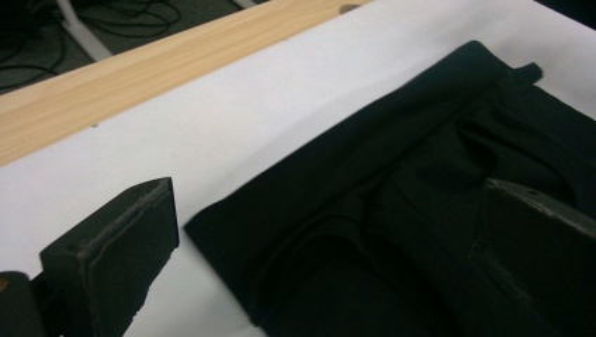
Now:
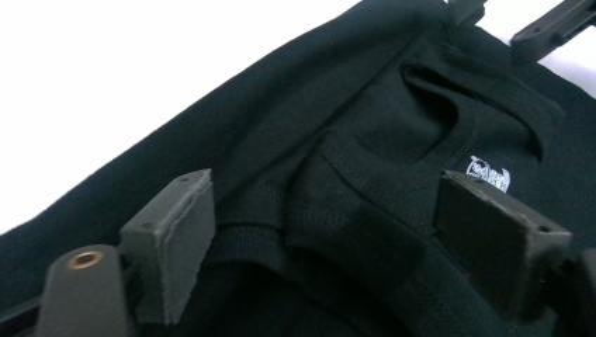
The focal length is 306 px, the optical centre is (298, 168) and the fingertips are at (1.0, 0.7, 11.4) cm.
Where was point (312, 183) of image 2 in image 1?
[383, 197]
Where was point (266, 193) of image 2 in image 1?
[354, 200]
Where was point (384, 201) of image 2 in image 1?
[431, 214]
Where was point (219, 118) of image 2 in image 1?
[325, 152]
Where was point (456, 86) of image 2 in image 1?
[501, 142]
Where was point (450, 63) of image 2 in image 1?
[499, 123]
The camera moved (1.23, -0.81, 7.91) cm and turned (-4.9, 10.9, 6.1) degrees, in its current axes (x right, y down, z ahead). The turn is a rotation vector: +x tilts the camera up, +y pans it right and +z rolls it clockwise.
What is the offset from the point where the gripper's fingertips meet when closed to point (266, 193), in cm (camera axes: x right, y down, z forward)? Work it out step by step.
In image 1: (354, 200)
Lens distortion: small
Corrected for the turn = (354, 200) rotated by (4.9, -10.9, -6.1) degrees = (297, 170)
Parallax in x = 297 - 266 = 31 px
Pixels from centre = 297 - 298 = -1 px
Depth = (focal length * move right - pixels from centre * move ahead) / parallax = (306 * 1.23 - (-1) * 7.91) / 31 = (376.38 - (-7.91)) / 31 = 384.29 / 31 = 12.4 cm
Right of the camera = (x - centre x) * depth / focal length = (266 - 298) * 12.4 / 306 = -1.3 cm
Down from the camera = (y - centre y) * depth / focal length = (193 - 168) * 12.4 / 306 = 1.0 cm
From the fingertips = (right, down, depth) - fingertips = (-1.3, 1.0, 12.4) - (1.0, 0.7, 11.4) = (-2.3, 0.3, 1.0) cm
If I closed now, would that point be between the fingertips? maybe
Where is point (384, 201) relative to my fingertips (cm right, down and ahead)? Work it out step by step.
In image 1: (431, 214)
Lens distortion: small
Corrected for the turn = (431, 214) rotated by (4.9, -10.9, -6.1) degrees = (368, 175)
Parallax in y = 175 - 201 = -26 px
Pixels from centre = 175 - 168 = 7 px
Depth = (focal length * move down - pixels from centre * move ahead) / parallax = (306 * (-0.81) - 7 * 7.91) / (-26) = (-247.86 - 55.37) / (-26) = -303.23 / (-26) = 11.7 cm
Right of the camera = (x - centre x) * depth / focal length = (384 - 298) * 11.7 / 306 = 3.3 cm
Down from the camera = (y - centre y) * depth / focal length = (201 - 168) * 11.7 / 306 = 1.3 cm
From the fingertips = (right, down, depth) - fingertips = (3.3, 1.3, 11.7) - (1.0, 0.7, 11.4) = (2.3, 0.6, 0.3) cm
If I closed now, would that point be between the fingertips? maybe
